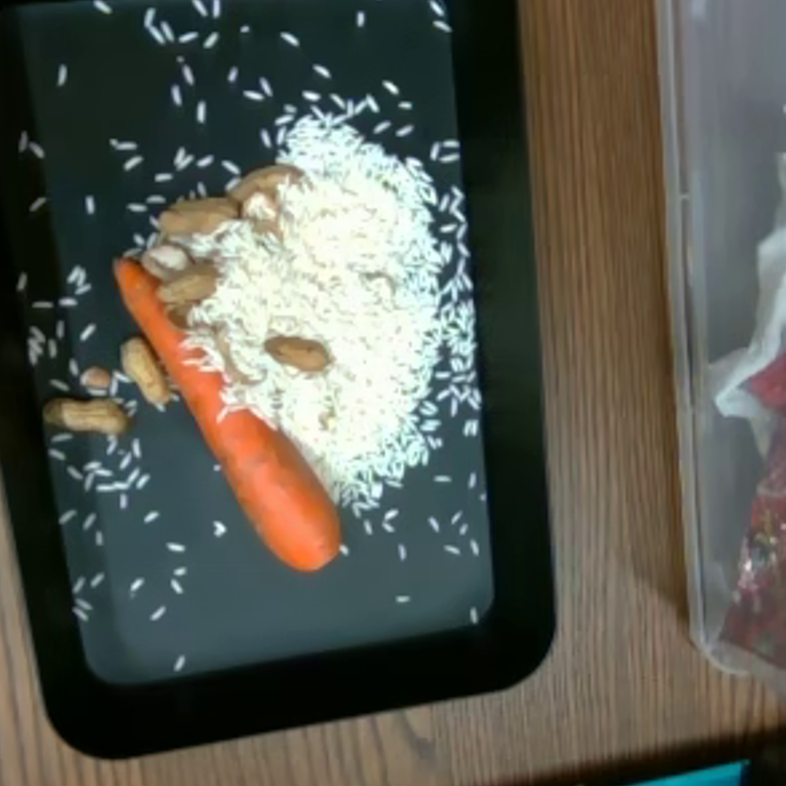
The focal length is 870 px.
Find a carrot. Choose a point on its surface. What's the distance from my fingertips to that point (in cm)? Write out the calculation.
Where the fingertips would meet: pixel (317, 780), depth ≈ 9.5 cm
Carrot: pixel (284, 501), depth ≈ 31.2 cm
Forward = object depth - fingertip depth = 31.2 - 9.5 = 21.7 cm
Right of the fingertips ≈ -1.4 cm
Down from the fingertips ≈ -2.4 cm
Total distance = √(forward² + right² + down²) = √(21.7² + (-1.4)² + (-2.4)²) = 21.9 cm
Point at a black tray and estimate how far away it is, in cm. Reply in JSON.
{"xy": [421, 621], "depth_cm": 35.5}
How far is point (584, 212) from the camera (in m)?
0.335
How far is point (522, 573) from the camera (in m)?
0.357
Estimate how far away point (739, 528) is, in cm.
34.7
